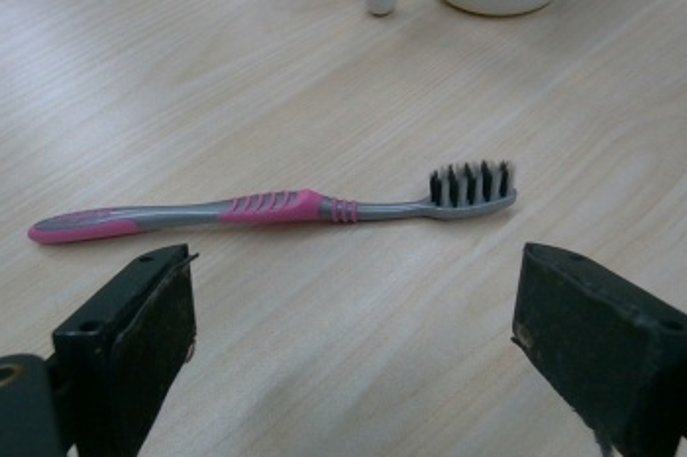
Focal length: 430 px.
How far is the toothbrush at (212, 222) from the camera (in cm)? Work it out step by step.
Real size ~ 18.1 cm
Edges: (43, 243), (512, 185)
Size in the image = sqrt((512 - 43)**2 + (243 - 185)**2) = 473 px
Distance = focal length * real size / size in the image = 430 * 18.1 / 473 = 16.5 cm
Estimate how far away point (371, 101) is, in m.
0.19
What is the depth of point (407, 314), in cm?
13.9
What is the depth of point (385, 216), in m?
0.16
